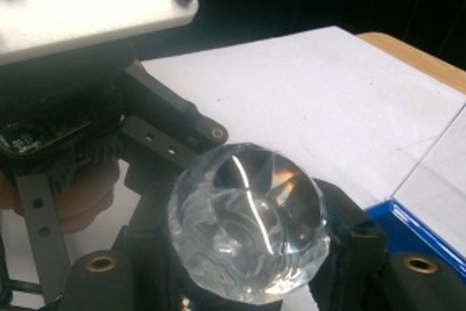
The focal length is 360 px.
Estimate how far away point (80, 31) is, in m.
0.083
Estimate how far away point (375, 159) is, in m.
0.323
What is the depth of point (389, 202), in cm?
26.1
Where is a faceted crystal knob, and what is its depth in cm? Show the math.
Pixel: (246, 207)
Edges: (182, 263), (313, 182)
Apparent size = √((313 - 182)² + (263 - 182)²) = 154 px
Actual size ≈ 3.7 cm
Depth = focal length · actual size / apparent size = 360 · 3.7 / 154 = 8.6 cm
